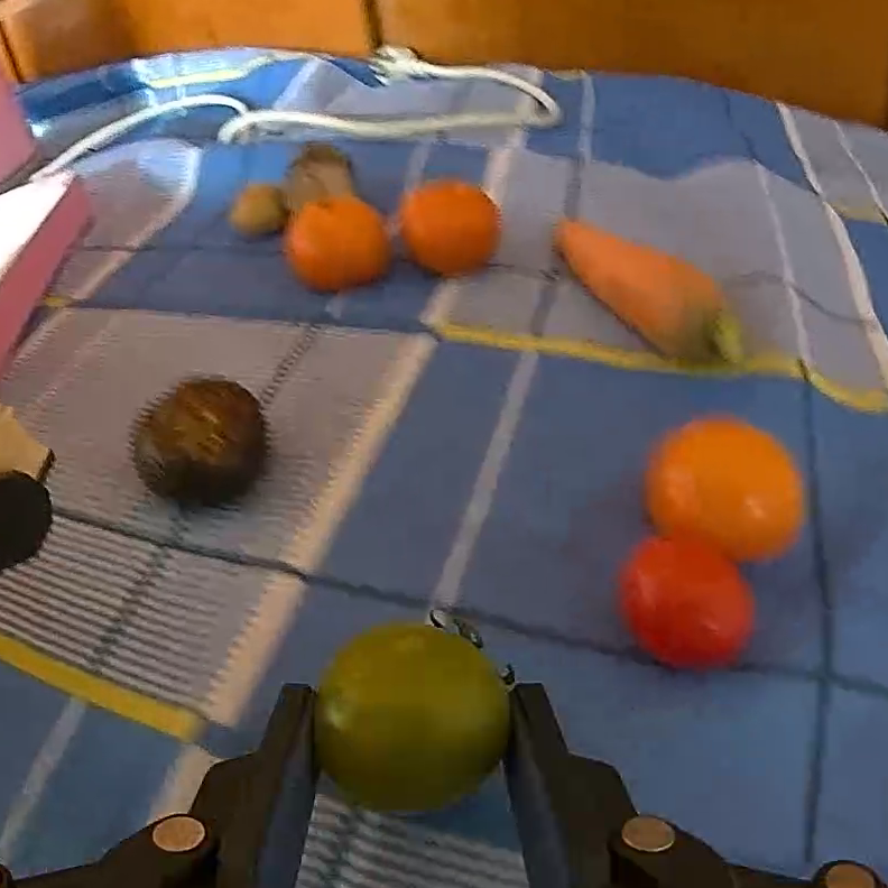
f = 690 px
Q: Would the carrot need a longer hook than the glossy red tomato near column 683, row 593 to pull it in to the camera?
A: yes
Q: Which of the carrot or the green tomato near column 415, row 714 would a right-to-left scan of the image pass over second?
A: the green tomato
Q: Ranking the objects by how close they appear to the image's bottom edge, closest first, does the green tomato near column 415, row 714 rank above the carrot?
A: yes
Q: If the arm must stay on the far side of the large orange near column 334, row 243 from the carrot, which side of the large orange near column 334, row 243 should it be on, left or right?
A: left
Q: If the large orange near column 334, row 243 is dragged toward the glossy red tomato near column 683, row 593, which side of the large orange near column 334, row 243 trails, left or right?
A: left
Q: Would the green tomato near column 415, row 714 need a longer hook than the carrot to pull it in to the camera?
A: no
